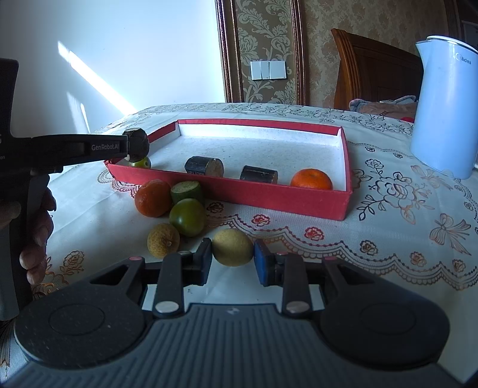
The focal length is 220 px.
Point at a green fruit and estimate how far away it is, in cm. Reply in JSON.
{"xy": [188, 213], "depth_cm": 19.3}
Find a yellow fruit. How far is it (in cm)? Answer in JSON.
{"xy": [163, 237], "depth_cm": 17.5}
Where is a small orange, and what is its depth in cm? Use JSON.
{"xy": [311, 178], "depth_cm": 20.7}
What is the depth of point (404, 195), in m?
0.21
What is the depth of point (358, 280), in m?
0.07
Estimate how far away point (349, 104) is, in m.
1.01
